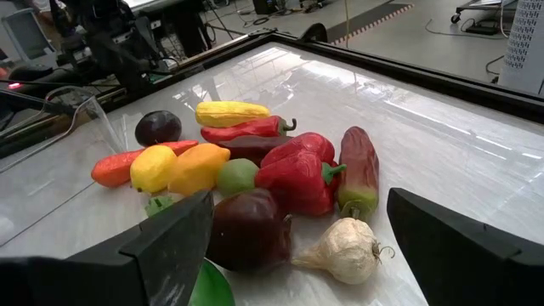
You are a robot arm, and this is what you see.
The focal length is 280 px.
Would lifting the orange carrot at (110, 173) straight up in the picture leave it on the right side of the image?
Answer: no
Supposing the image were spun a quarter turn four times, would the glossy red toy pepper at (310, 143) lie to the left or right of the orange carrot?
Answer: right
